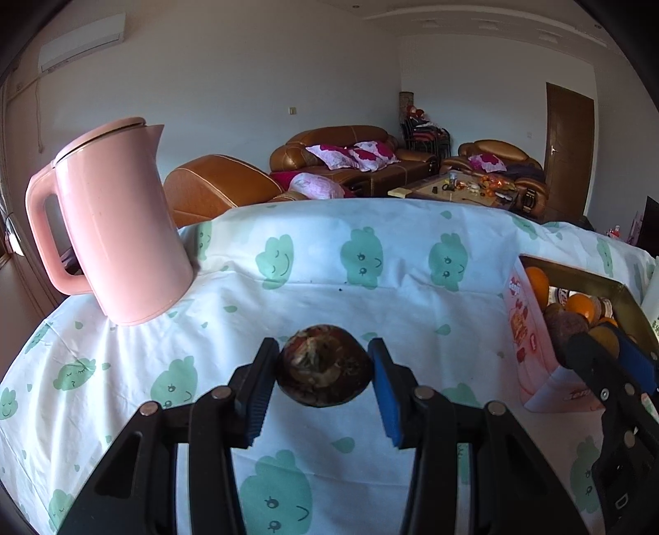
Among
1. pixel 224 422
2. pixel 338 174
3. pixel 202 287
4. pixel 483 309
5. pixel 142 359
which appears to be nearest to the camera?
pixel 224 422

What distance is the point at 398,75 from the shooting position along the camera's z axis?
3174 millimetres

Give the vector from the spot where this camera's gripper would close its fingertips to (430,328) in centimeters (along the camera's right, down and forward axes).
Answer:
(9.2, 0.5, 6.6)

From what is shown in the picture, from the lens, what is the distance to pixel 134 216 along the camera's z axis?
0.639 feet

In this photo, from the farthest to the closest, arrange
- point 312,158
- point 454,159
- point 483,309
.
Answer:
point 454,159 > point 312,158 > point 483,309

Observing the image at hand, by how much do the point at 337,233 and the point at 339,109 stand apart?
3278mm

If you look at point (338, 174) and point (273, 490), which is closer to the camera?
point (273, 490)

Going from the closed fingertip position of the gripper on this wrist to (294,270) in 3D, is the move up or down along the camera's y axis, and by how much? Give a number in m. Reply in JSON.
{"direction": "up", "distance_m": 0.047}

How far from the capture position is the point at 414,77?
3.083 metres

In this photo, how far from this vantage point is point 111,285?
201 millimetres

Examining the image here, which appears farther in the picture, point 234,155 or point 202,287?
point 234,155

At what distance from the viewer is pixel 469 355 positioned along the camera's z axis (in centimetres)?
16.8

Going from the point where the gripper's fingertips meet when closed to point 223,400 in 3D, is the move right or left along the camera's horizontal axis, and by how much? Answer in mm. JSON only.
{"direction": "left", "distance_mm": 31}

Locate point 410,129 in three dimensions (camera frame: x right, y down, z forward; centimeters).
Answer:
(140.3, -241.4, 328.0)

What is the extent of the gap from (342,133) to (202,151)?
1604mm

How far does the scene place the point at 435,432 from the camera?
0.188 feet

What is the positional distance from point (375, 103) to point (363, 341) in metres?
4.064

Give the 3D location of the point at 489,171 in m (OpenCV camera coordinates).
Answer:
(2.163, -1.425, 2.501)

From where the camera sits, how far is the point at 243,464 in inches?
4.62

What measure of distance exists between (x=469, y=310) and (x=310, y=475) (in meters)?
0.193

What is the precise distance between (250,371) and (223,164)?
1227 millimetres

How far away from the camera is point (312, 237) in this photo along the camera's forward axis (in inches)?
10.54

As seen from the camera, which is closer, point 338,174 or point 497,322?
point 497,322

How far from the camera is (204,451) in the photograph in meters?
0.049

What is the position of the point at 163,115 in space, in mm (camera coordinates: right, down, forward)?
(-1299, -1360, 1416)

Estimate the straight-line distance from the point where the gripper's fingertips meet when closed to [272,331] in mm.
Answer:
91

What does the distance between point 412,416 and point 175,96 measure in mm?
2423
